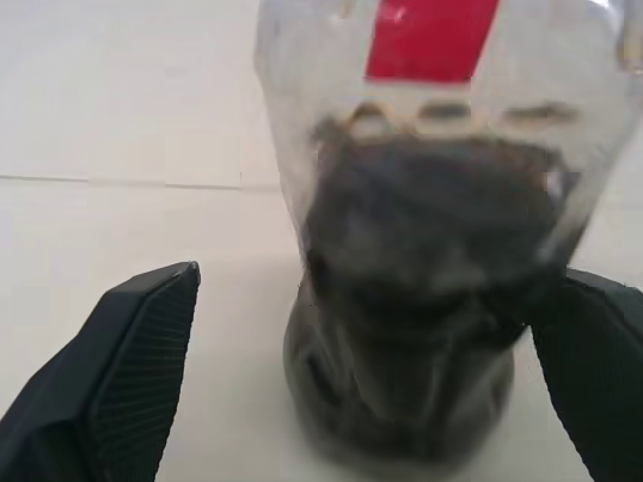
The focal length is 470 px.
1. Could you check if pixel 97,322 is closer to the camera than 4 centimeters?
No
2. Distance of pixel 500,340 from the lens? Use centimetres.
8.3 centimeters
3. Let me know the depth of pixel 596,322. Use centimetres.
7.4 centimeters
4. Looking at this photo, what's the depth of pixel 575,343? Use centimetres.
7.8 centimeters
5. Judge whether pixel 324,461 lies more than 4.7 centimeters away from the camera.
Yes
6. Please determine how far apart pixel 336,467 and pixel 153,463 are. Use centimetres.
4.8 centimeters
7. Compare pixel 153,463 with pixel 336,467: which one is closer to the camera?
Pixel 153,463
